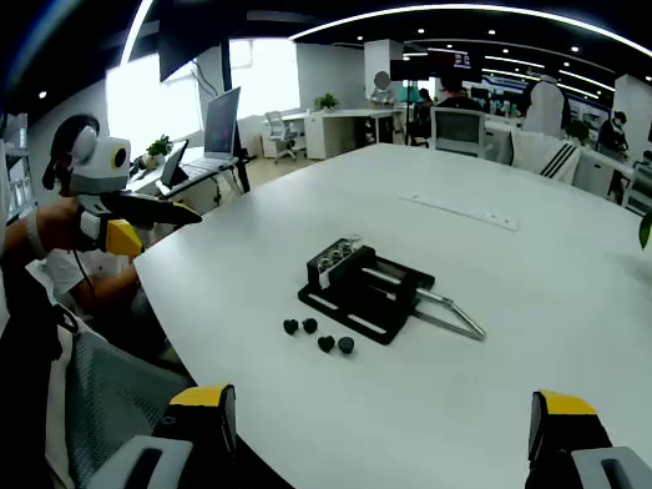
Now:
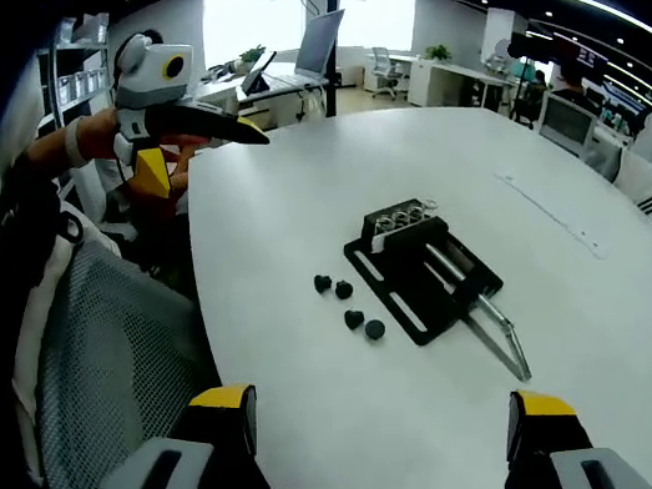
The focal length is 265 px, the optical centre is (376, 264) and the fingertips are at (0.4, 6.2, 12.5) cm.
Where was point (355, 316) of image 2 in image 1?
[327, 340]
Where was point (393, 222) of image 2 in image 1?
[330, 260]
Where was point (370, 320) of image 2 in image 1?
[340, 339]
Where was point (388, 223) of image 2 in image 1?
[327, 262]
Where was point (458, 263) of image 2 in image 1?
[392, 274]
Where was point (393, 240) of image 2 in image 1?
[335, 273]
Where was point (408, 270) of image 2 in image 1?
[355, 293]
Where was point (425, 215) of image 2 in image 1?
[354, 247]
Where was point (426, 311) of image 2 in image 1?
[381, 318]
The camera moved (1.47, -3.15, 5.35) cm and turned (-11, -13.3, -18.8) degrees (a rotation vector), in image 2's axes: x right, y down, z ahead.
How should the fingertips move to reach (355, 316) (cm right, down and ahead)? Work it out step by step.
Same point in image 1: (327, 340)
Lens distortion: small
Without the rotation = (327, 340) rotated by (11, 13.3, 18.8) degrees = (376, 278)
Shift in y = 278 - 316 = -38 px
Pixels from centre = 278 - 264 = 14 px
Depth = (focal length * move down - pixels from centre * move ahead) / shift = (265 * (-3.15) - 14 * 5.35) / (-38) = (-834.75 - 74.9) / (-38) = -909.65 / (-38) = 23.9 cm
Right of the camera = (x - centre x) * depth / focal length = (355 - 376) * 23.9 / 265 = -1.9 cm
Down from the camera = (y - centre y) * depth / focal length = (316 - 264) * 23.9 / 265 = 4.7 cm
Offset = (right, down, depth) - fingertips = (-1.9, 4.7, 23.9) - (0.4, 6.2, 12.5) = (-2.3, -1.5, 11.4) cm
Between the fingers? no
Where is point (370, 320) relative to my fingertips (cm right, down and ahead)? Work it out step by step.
Same point in image 1: (340, 339)
Lens distortion: small
Without the rotation = (340, 339) rotated by (11, 13.3, 18.8) degrees = (388, 281)
Shift in y = 281 - 320 = -39 px
Pixels from centre = 281 - 264 = 17 px
Depth = (focal length * move down - pixels from centre * move ahead) / shift = (265 * (-3.15) - 17 * 5.35) / (-39) = (-834.75 - 90.95) / (-39) = -925.7 / (-39) = 23.7 cm
Right of the camera = (x - centre x) * depth / focal length = (370 - 376) * 23.7 / 265 = -0.5 cm
Down from the camera = (y - centre y) * depth / focal length = (320 - 264) * 23.7 / 265 = 5.0 cm
Offset = (right, down, depth) - fingertips = (-0.5, 5.0, 23.7) - (0.4, 6.2, 12.5) = (-0.9, -1.2, 11.2) cm
Between the fingers? no
